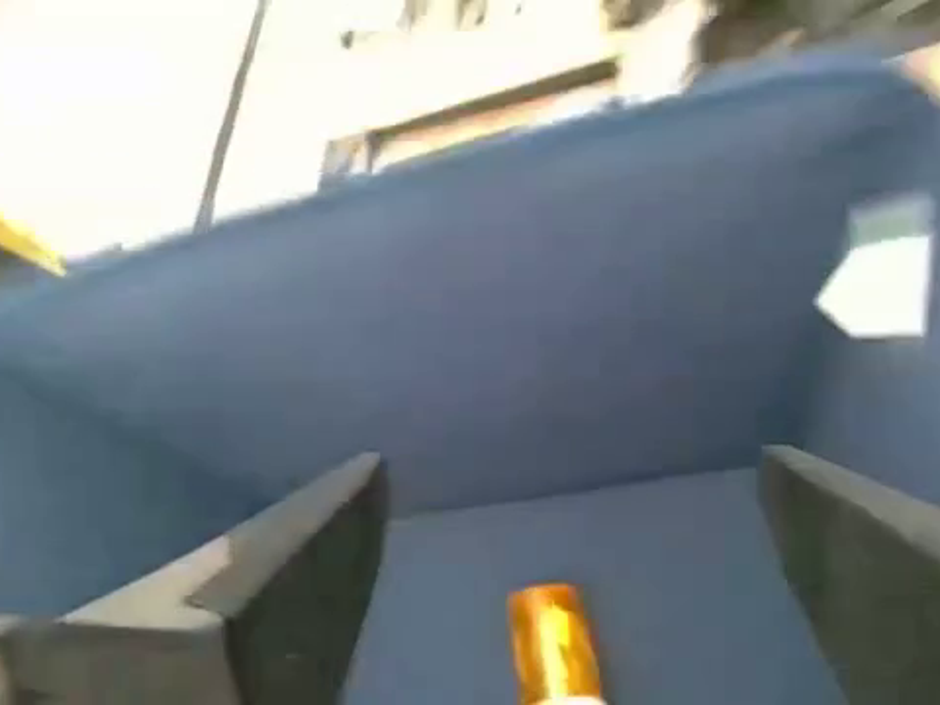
remaining TCP advance to the bottle:
16.3 cm
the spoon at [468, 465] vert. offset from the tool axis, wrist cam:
no spoon in view
